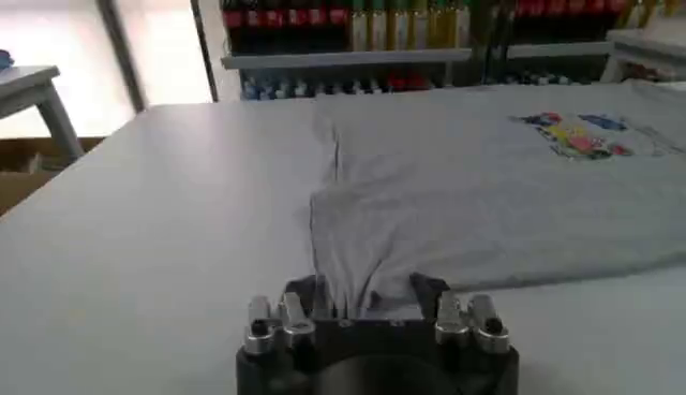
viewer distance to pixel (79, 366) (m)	0.19
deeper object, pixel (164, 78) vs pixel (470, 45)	pixel (164, 78)
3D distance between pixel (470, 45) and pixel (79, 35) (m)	1.87
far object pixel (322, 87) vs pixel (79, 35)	pixel (79, 35)
